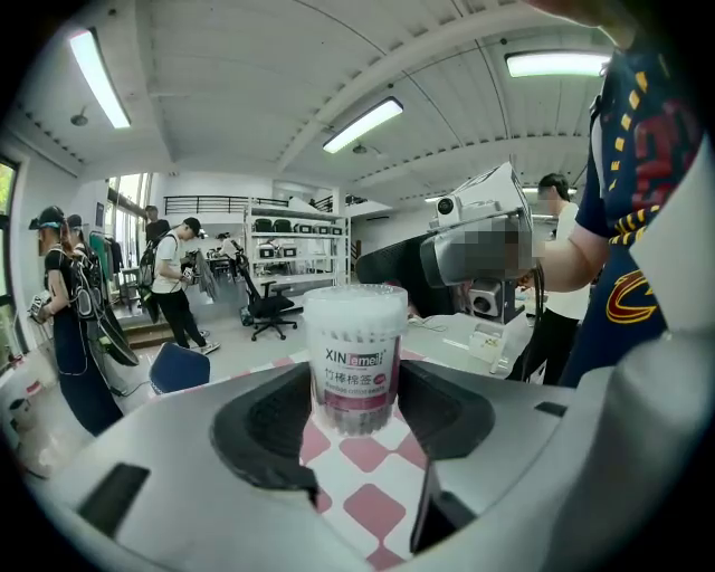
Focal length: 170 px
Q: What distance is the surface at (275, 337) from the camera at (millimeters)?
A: About 2145 millimeters.
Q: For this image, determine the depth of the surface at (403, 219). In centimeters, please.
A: Estimated at 581.3 centimeters.
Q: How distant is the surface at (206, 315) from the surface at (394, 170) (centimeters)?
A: Estimated: 488.5 centimeters.
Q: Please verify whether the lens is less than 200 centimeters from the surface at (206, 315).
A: No
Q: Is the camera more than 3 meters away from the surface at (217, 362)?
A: No
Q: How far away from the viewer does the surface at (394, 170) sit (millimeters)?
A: Around 3157 millimeters.
